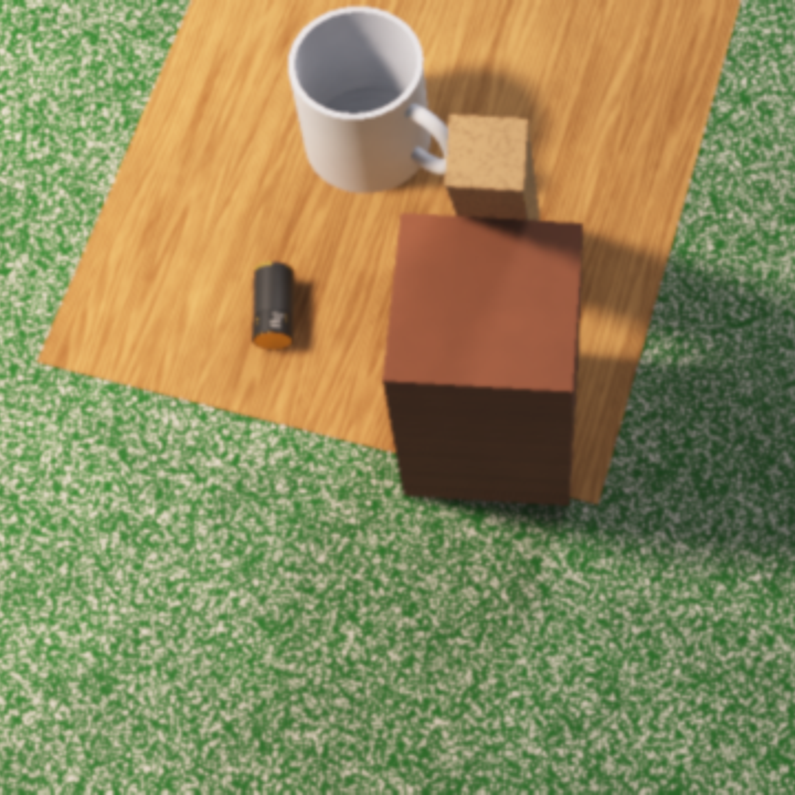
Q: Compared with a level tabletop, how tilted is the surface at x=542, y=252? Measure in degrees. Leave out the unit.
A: 0
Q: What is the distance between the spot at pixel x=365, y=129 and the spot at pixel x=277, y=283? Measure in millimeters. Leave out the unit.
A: 112
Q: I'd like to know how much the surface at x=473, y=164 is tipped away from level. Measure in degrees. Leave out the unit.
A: 19
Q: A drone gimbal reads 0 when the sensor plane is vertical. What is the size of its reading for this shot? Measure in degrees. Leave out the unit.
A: 65
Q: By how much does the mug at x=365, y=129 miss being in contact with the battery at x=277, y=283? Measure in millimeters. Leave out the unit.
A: 73
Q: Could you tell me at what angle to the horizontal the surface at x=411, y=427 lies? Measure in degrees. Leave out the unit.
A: 90
